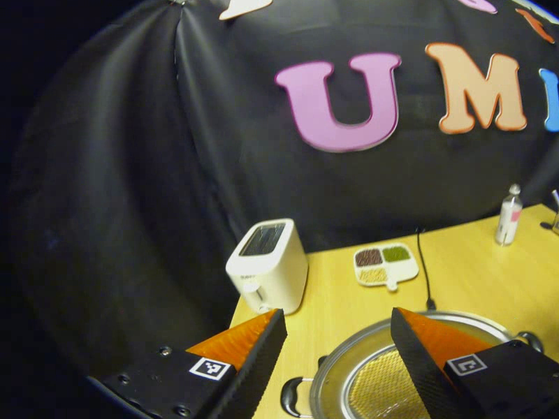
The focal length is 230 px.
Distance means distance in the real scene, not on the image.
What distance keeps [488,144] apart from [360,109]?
39.3 centimetres

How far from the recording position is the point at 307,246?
688 mm

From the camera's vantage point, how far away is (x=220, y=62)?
1.536 ft

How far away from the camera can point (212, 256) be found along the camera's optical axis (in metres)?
0.566

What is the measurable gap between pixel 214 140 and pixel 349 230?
48.9 centimetres

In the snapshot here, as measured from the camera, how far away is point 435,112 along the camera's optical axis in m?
0.415

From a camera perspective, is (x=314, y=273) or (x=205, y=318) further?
(x=314, y=273)

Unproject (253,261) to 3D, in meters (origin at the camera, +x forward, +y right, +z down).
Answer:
(0.436, -0.056, 0.116)

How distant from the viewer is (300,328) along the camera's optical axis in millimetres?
417

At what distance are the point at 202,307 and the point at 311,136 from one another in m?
0.541

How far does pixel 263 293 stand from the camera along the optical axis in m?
0.422

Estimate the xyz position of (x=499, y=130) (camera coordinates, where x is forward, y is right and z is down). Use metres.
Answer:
(0.360, 0.601, -0.277)

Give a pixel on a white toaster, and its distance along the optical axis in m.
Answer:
[268,265], 0.411 m

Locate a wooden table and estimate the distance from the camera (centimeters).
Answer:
(517, 283), 25.8 centimeters

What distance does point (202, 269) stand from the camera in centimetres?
51.8

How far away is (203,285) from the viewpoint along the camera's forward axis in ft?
1.639

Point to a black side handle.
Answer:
[292, 398]

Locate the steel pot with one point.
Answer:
(377, 387)

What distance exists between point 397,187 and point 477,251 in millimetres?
313

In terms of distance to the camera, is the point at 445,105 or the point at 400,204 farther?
the point at 400,204

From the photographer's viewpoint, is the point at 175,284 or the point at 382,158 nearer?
the point at 175,284
